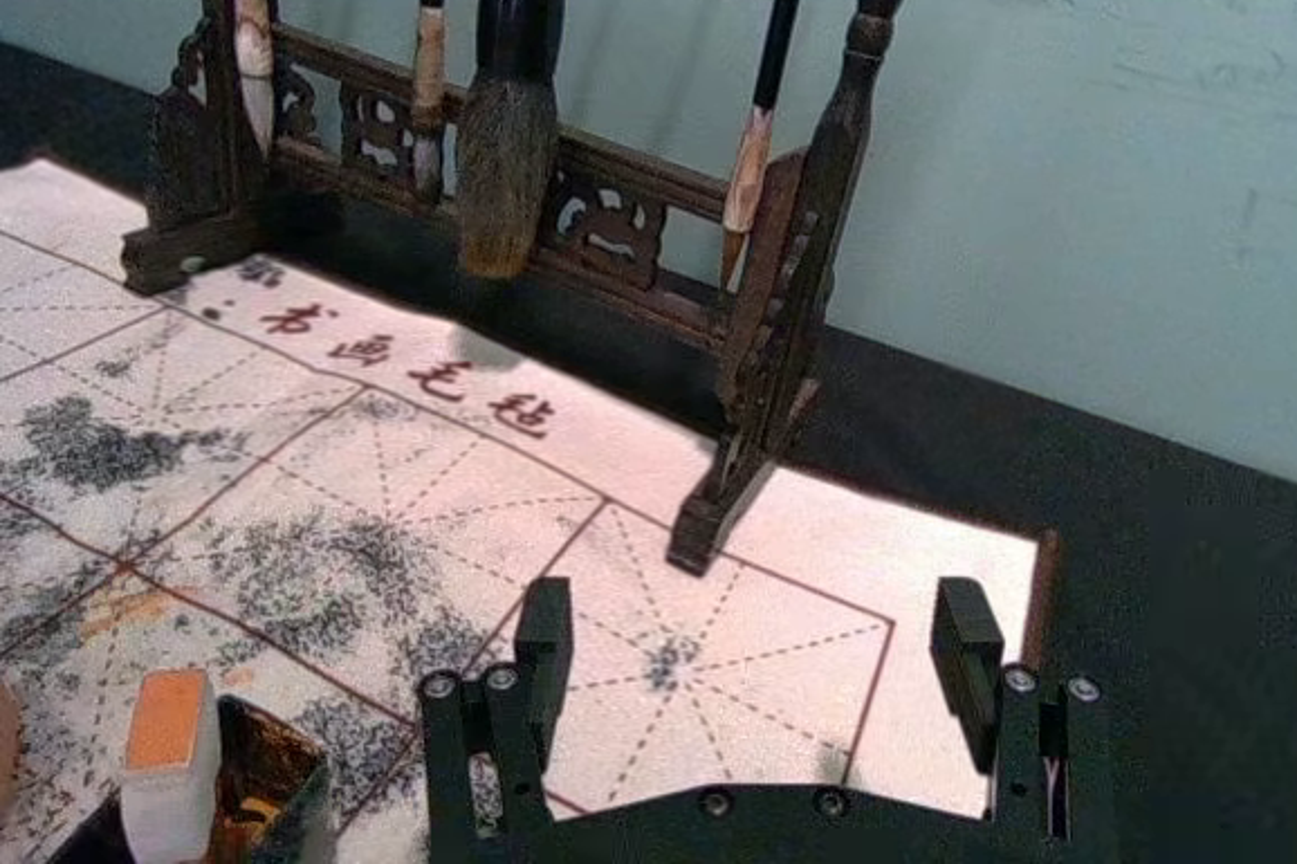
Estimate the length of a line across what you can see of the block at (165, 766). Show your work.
Actual size ~ 1.4 cm
Endpoints: (124, 761), (216, 772)
Apparent size = sqrt((216 - 124)**2 + (772 - 761)**2) = 93 px
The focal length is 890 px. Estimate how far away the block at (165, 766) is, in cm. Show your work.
Distance = focal length * actual size / apparent size = 890 * 1.4 / 93 = 13.4 cm
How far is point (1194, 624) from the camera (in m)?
0.291
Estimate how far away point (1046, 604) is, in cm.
28.2
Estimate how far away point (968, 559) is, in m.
0.299
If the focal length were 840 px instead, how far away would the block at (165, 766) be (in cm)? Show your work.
Distance = focal length * actual size / apparent size = 840 * 1.4 / 93 = 12.6 cm
